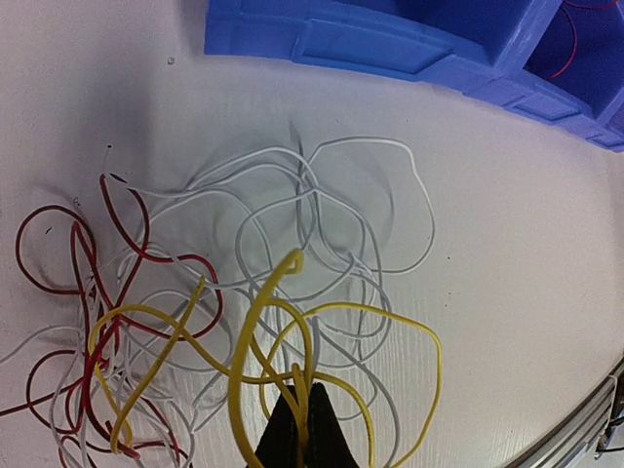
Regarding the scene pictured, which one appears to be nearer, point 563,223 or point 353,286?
point 353,286

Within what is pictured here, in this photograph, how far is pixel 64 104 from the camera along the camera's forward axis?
5.07 inches

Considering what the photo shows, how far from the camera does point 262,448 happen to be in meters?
0.06

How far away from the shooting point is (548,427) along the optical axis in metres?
0.24

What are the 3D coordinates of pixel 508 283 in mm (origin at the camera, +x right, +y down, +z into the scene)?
(154, 41, 214)

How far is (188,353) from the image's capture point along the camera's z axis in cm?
14.4

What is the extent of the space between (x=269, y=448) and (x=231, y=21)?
13.6 centimetres

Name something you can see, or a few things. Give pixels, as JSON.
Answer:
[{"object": "yellow cable", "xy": [253, 321]}]

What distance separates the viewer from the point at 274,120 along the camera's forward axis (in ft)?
0.54

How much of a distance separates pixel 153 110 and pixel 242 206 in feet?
0.21

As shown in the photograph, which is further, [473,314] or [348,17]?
[473,314]

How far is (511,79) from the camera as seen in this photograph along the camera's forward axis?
5.91 inches

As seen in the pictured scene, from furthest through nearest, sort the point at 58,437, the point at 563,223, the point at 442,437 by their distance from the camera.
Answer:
the point at 563,223
the point at 442,437
the point at 58,437

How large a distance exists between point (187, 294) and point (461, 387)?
190 millimetres

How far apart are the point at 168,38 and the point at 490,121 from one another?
228 millimetres

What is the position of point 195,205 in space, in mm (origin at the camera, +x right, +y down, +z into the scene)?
(-50, -11, 149)

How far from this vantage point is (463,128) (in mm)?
206

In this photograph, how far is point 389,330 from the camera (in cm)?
17.8
